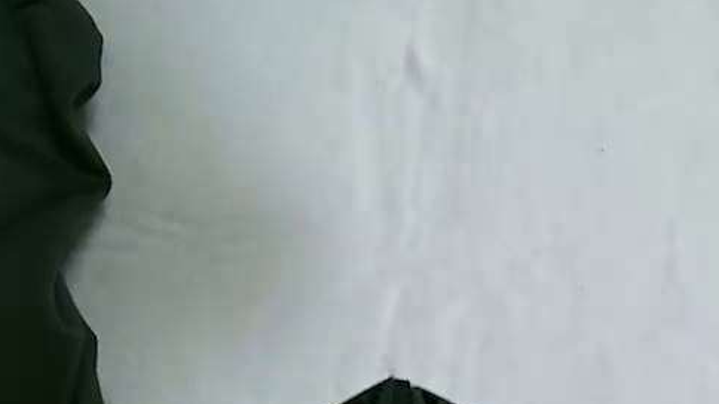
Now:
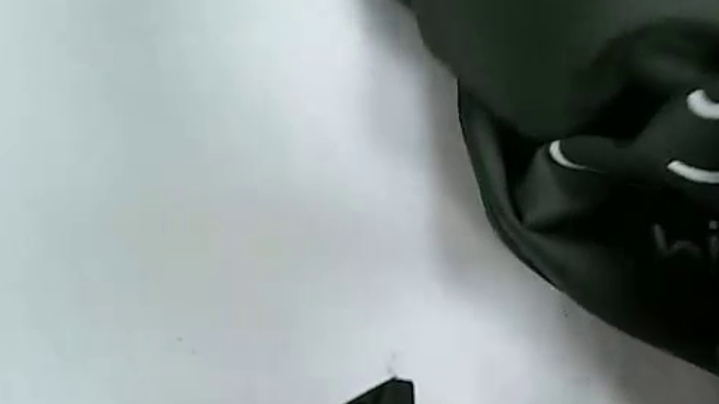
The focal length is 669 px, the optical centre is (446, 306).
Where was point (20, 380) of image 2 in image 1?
out of view
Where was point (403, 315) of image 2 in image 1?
out of view
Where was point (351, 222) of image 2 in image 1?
out of view
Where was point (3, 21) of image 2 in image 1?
out of view
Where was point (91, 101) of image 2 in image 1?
out of view
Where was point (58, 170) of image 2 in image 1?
out of view
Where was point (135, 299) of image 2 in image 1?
out of view
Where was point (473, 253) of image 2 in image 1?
out of view
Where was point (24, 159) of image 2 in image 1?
out of view
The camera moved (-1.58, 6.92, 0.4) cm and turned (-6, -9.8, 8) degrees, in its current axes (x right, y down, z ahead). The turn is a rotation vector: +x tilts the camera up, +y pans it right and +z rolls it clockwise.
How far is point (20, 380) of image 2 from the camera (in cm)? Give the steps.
Match in image 1: out of view, so can't triangulate
Depth by eye ≈ 26.2 cm
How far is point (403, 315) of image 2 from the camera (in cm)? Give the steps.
Match in image 1: out of view, so can't triangulate
Depth by eye ≈ 21.6 cm
